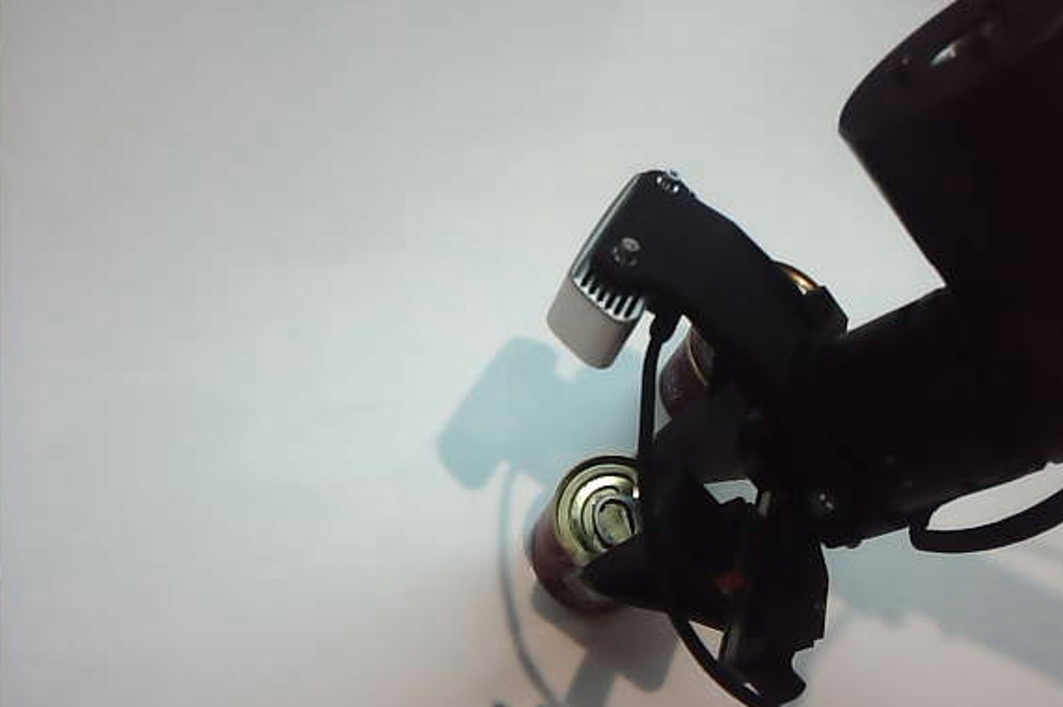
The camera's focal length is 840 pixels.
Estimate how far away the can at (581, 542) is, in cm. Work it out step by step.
Real size ≈ 6.0 cm
Edge pixels: (561, 602), (612, 456)
Size in the image = √((612 − 561)² + (602 − 456)²) = 155 px
Distance from the camera = focal length × real size / size in the image = 840 × 6.0 / 155 = 32.5 cm
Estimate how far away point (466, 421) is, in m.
0.360
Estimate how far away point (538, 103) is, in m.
0.479
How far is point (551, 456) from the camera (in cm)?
36.5
